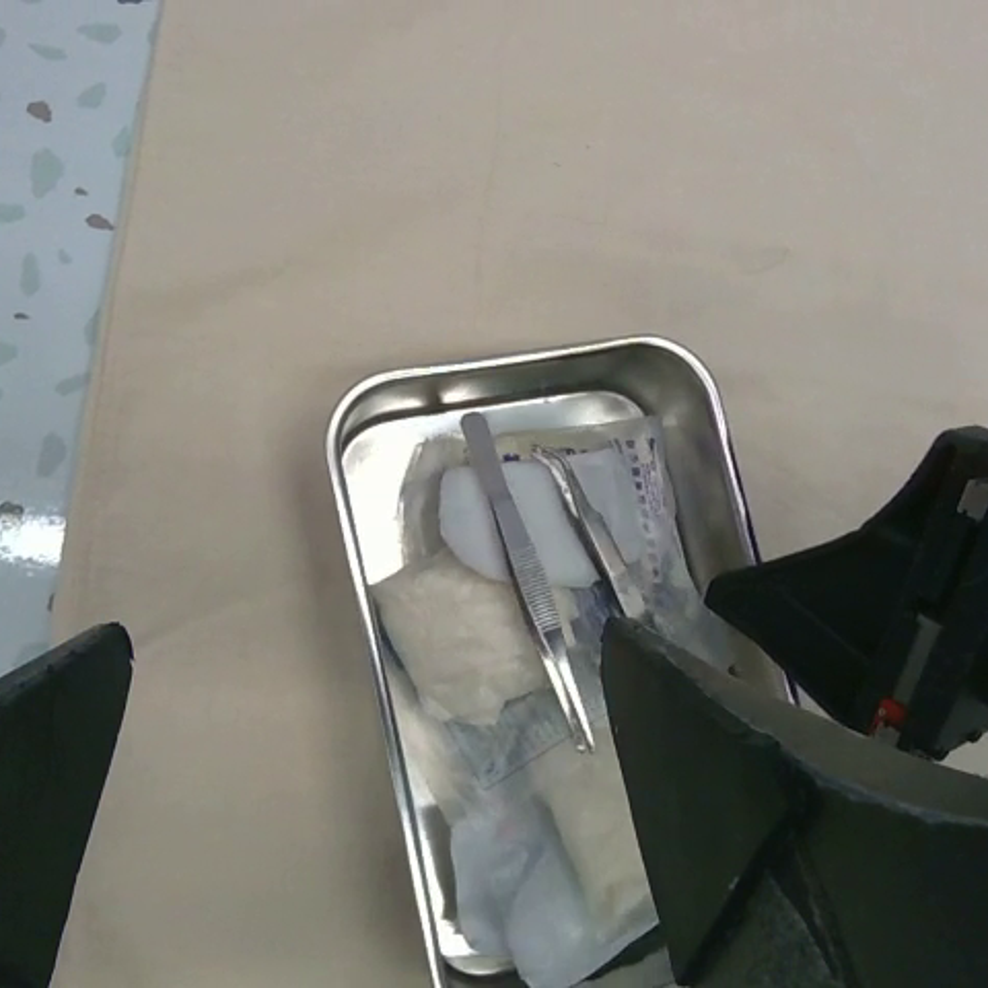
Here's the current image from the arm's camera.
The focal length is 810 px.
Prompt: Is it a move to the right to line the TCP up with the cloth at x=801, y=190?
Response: yes

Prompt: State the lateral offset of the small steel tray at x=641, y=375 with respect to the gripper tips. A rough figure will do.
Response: That's 11 cm right.

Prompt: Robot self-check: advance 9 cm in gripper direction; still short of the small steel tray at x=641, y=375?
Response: yes

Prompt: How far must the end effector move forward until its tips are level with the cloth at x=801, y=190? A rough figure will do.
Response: The cloth at x=801, y=190: 31 cm.

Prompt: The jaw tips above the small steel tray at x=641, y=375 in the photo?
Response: No.

